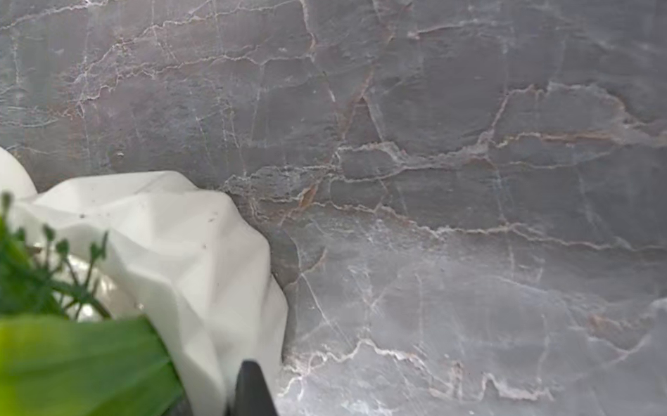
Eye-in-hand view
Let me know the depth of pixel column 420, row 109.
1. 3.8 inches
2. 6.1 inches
2.
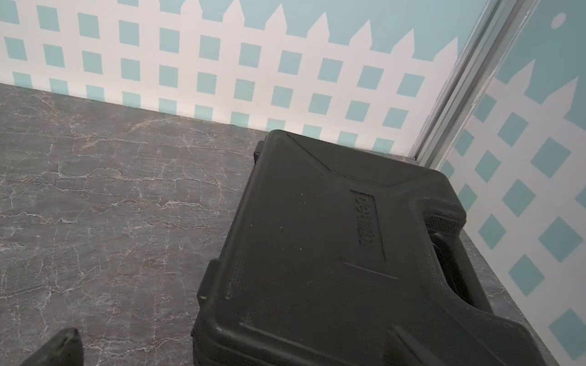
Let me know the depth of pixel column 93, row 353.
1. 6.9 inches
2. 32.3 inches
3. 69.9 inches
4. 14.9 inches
1.
